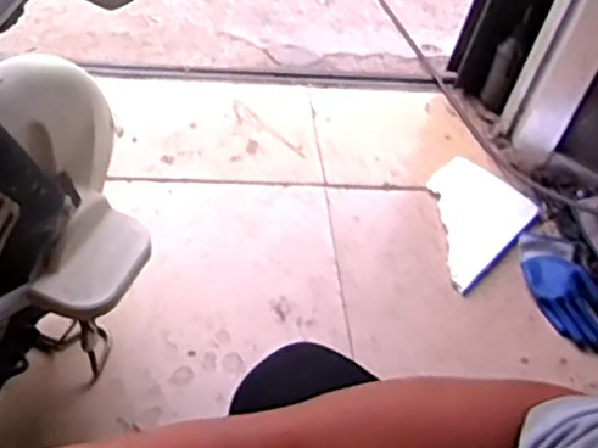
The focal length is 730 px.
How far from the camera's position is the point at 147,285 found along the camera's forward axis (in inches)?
43.03

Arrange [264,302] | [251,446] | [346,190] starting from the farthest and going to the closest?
[346,190] → [264,302] → [251,446]

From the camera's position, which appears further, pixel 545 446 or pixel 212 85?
pixel 212 85

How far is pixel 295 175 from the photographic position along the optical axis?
1303 mm

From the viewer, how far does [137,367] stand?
39.83 inches

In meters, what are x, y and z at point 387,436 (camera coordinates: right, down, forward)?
(0.043, 0.107, 0.388)

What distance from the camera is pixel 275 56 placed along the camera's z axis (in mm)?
1538

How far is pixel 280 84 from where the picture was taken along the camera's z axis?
1.447 m

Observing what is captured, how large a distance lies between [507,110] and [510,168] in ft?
0.420

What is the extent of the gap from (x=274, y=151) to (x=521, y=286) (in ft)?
1.553

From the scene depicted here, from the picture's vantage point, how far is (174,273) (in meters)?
1.113

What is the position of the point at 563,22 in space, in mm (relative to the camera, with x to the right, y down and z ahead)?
(423, -332, 1230)

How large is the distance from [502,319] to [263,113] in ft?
1.838

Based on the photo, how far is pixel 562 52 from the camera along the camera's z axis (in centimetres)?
124.6

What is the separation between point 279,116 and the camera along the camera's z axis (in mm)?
1394

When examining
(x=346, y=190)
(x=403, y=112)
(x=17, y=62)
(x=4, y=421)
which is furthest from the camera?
(x=403, y=112)

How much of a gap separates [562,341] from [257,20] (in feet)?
3.151

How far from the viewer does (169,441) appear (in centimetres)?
36.6

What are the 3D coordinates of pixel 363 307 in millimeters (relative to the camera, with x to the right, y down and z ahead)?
(92, 125, 1149)

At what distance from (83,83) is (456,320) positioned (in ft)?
2.246

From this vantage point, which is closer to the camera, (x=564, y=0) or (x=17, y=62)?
(x=17, y=62)

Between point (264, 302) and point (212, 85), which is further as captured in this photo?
point (212, 85)

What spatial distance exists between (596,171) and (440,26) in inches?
23.45
